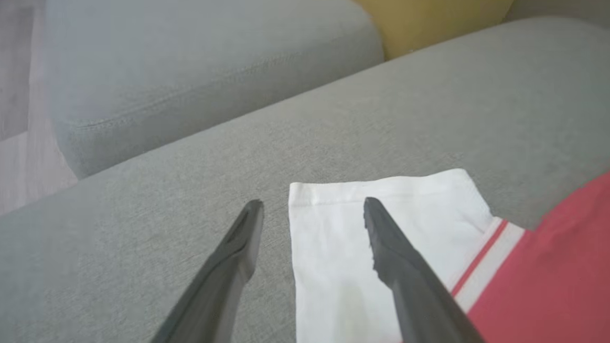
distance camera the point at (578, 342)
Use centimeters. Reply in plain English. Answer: The depth of the point at (578, 342) is 12.4 cm.
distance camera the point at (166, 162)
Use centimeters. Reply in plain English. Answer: The depth of the point at (166, 162) is 23.3 cm.
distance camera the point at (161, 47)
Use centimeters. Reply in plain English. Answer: The depth of the point at (161, 47) is 36.9 cm.
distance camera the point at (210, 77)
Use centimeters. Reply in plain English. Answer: The depth of the point at (210, 77) is 36.0 cm.
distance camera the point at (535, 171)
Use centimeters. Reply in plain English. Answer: The depth of the point at (535, 171) is 19.5 cm.
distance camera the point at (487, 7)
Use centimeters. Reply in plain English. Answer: The depth of the point at (487, 7) is 48.7 cm.
